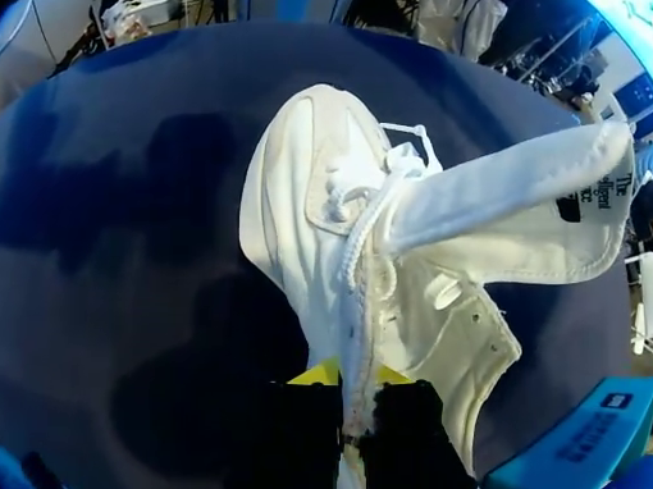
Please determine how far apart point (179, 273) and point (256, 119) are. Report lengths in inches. around 6.5 inches
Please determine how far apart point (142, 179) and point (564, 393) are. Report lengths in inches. around 23.4 inches
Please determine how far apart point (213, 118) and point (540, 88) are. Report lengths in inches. around 108.8 inches
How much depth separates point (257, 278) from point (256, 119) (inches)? around 1.5 inches
